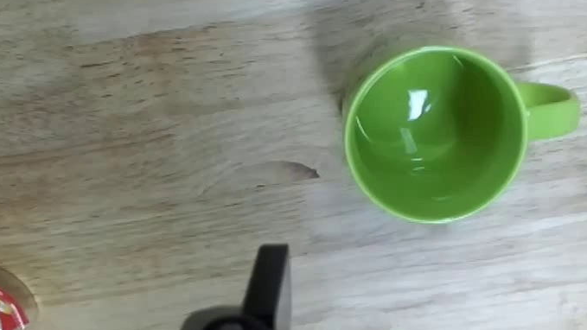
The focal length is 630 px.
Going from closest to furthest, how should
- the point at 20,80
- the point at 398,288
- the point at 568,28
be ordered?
the point at 568,28 < the point at 20,80 < the point at 398,288

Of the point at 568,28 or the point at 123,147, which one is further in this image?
the point at 123,147

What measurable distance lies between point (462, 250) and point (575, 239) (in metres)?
0.074

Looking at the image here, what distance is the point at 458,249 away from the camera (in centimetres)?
40.7

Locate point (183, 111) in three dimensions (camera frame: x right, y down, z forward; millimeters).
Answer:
(-65, -32, 390)

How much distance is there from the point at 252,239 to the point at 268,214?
2.1 centimetres

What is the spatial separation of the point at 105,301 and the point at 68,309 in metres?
0.026

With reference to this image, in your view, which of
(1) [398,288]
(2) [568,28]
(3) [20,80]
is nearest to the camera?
(2) [568,28]

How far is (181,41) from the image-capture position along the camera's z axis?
0.378 meters

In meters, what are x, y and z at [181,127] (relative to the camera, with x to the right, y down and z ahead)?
(-0.067, -0.022, 0.393)

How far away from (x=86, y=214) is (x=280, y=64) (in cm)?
15.8

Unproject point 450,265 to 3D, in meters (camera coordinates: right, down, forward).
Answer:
(0.104, 0.067, 0.410)

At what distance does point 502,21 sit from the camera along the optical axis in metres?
0.363

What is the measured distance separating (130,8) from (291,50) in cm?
9.4

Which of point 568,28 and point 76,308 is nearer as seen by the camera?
point 568,28

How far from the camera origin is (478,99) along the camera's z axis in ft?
1.141

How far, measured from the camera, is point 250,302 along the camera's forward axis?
128mm

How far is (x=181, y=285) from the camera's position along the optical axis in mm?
425

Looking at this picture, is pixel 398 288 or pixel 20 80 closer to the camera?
pixel 20 80

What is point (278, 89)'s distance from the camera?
0.383m

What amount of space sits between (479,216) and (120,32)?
0.245 metres

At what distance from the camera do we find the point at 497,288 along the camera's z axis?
41.4 cm

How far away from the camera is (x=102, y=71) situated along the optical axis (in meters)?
0.386
